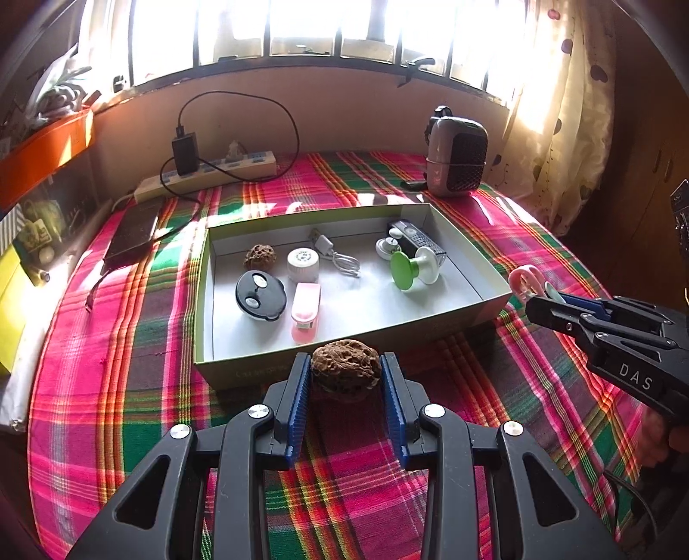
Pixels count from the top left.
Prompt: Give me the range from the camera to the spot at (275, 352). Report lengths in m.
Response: 0.138 m.

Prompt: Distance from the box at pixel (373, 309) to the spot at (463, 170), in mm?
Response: 293 mm.

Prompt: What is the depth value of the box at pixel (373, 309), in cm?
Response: 21.3 cm.

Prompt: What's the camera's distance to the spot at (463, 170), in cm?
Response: 35.0 cm.

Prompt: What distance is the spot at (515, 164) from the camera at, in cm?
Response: 61.2 cm.

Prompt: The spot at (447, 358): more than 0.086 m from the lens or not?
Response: Yep.

